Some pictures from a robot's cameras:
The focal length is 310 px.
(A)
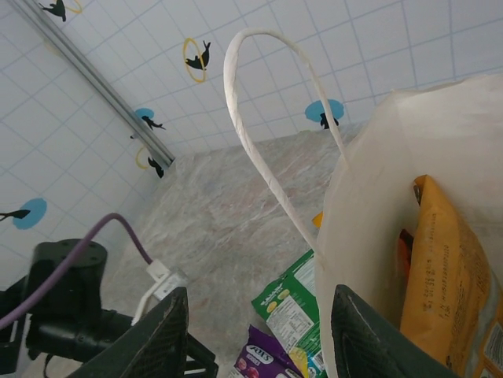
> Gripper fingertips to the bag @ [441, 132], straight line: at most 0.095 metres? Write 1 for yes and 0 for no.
0
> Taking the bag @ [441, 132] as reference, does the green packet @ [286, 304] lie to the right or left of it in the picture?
left
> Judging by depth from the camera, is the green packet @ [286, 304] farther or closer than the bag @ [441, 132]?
farther
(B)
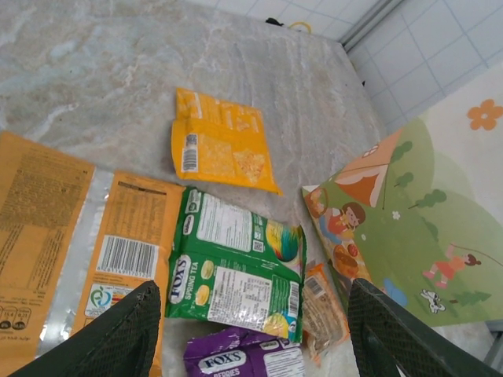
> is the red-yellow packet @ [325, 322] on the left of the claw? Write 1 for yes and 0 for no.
0
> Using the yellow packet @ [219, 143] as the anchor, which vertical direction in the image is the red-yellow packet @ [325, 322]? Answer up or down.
down
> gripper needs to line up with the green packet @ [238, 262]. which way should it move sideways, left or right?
left
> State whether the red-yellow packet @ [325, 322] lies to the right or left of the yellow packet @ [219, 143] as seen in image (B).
right
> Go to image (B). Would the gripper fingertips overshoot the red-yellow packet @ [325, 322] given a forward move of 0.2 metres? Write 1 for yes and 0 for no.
1
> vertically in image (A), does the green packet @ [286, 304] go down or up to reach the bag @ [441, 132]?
up
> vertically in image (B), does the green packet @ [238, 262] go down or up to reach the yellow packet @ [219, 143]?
up
